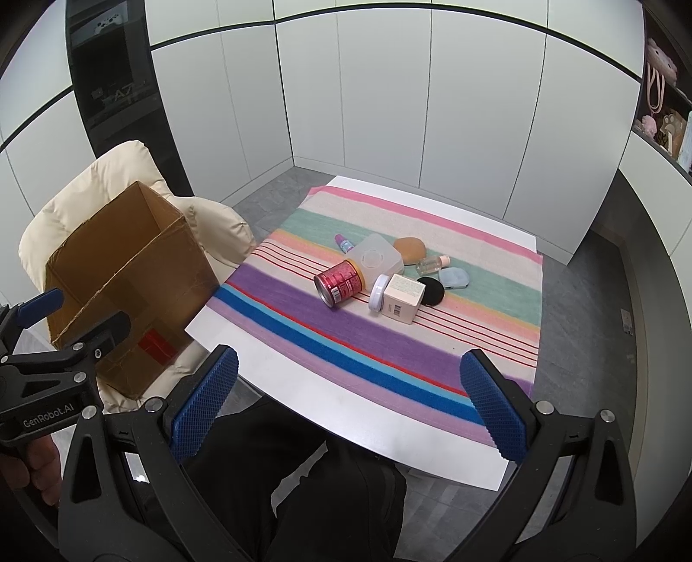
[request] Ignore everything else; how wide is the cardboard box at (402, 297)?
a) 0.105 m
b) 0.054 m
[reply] b
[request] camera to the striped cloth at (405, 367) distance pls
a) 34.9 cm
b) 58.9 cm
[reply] a
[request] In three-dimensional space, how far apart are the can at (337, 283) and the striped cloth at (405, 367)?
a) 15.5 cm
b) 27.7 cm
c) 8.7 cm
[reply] a
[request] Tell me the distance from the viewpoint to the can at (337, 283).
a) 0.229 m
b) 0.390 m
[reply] b
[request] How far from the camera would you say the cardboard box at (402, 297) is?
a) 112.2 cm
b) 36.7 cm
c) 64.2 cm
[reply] b
